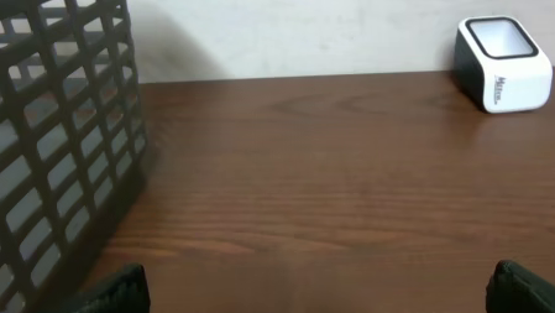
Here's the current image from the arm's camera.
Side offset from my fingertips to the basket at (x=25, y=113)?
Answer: 16.3 cm to the left
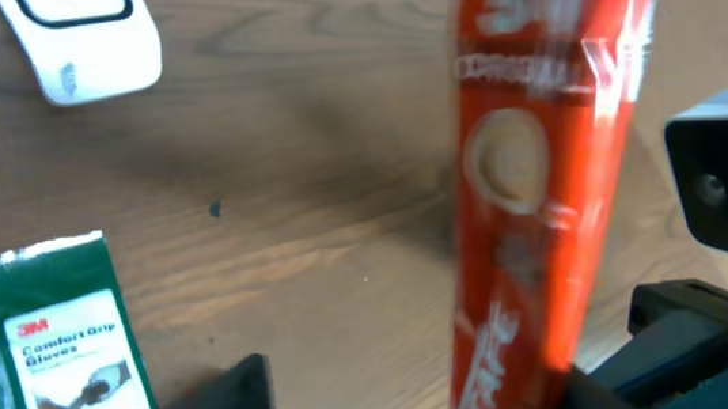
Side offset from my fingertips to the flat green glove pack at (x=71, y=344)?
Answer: 22.5 cm to the left
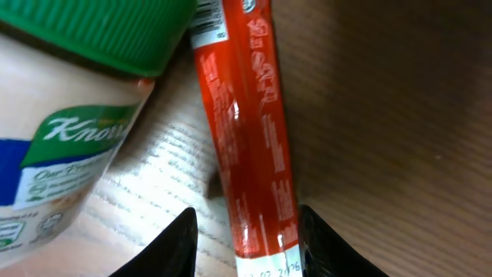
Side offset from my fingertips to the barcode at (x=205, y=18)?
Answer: 1.3 cm to the left
